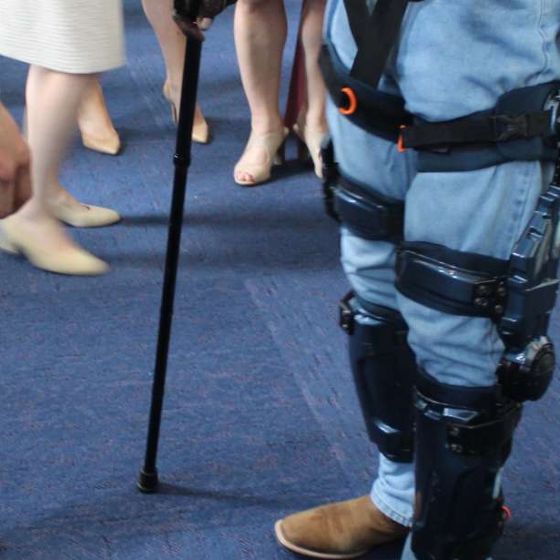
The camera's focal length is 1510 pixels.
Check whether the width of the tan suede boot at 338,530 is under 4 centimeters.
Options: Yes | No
No
